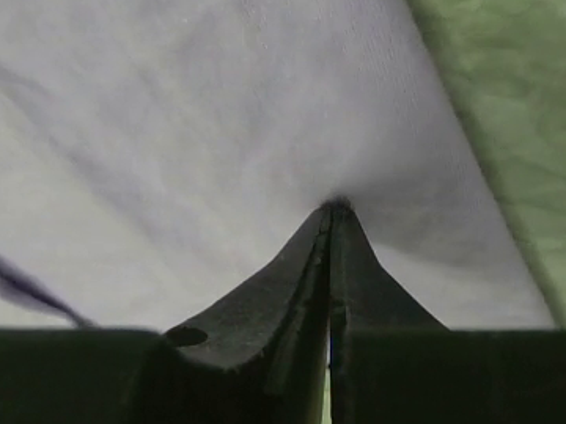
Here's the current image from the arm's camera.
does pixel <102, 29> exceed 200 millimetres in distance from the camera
No
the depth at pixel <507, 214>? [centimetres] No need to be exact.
It's about 14 centimetres away.
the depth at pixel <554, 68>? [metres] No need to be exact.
About 0.10 metres from the camera.
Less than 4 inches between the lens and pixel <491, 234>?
No
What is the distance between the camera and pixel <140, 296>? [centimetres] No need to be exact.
About 24 centimetres from the camera.
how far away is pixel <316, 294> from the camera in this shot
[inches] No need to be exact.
I'd estimate 4 inches.
